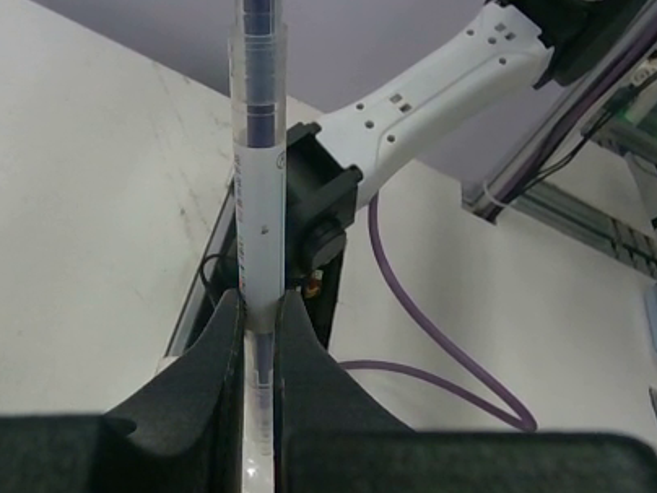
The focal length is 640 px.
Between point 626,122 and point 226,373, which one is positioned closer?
point 226,373

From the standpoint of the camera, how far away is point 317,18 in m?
0.685

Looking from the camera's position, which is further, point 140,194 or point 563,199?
point 563,199

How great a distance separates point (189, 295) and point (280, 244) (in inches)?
15.33

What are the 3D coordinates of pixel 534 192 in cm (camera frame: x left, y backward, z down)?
(-28.5, -89.4, -7.5)

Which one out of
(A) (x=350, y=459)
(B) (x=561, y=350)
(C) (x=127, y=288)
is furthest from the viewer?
(B) (x=561, y=350)

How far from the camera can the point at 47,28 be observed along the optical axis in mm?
646

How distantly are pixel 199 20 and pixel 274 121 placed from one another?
639 mm

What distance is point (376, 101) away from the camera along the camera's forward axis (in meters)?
0.464

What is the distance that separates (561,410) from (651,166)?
762 millimetres

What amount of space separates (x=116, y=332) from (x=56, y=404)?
0.070 meters

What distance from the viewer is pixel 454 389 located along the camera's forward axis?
1.864 feet

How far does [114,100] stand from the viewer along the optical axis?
0.620 m

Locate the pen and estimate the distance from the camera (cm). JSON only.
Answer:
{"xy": [256, 129], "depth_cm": 11.7}

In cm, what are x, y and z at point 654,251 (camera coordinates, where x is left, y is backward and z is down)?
(-48.4, -96.5, 0.7)

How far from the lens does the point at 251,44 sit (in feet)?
0.350

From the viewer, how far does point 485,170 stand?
0.793 metres

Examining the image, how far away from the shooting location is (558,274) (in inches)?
31.13
